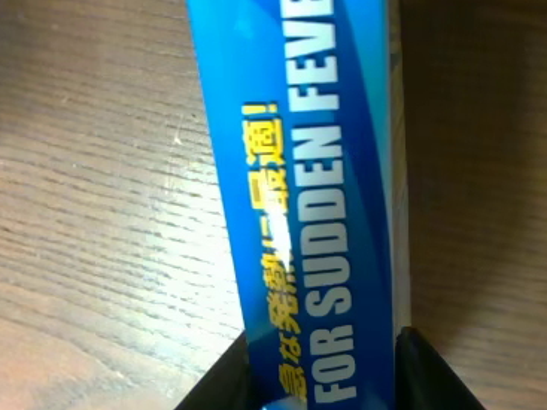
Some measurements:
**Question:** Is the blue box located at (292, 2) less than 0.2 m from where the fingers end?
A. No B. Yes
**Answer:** B.

